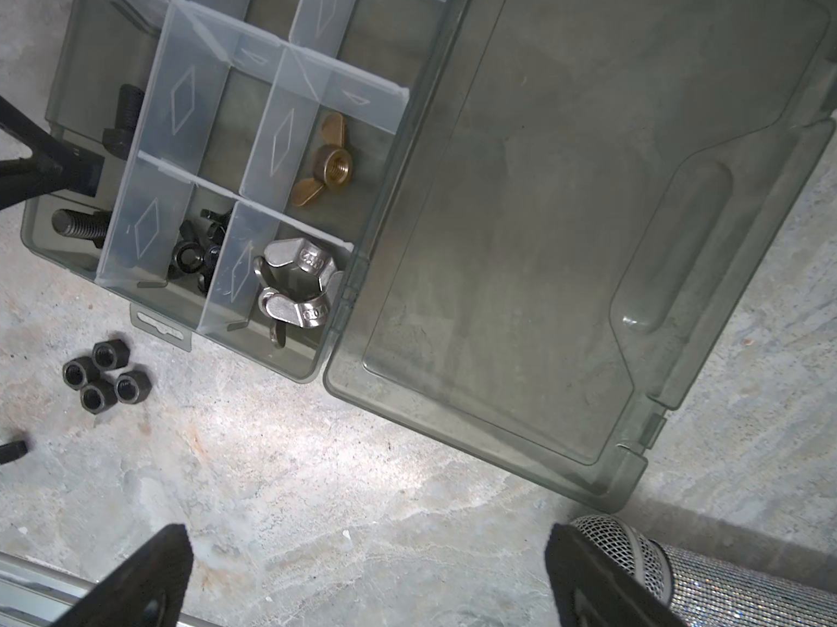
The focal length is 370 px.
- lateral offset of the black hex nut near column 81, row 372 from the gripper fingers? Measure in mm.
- Roughly 215 mm to the left for the black hex nut near column 81, row 372.
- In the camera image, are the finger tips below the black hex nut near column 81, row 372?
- Yes.
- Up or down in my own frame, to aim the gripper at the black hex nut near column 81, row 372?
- For pointing at the black hex nut near column 81, row 372, the required vertical shift in the end effector's frame is down.
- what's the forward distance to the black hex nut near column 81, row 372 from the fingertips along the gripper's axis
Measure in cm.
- 18.0 cm in the pointing direction.
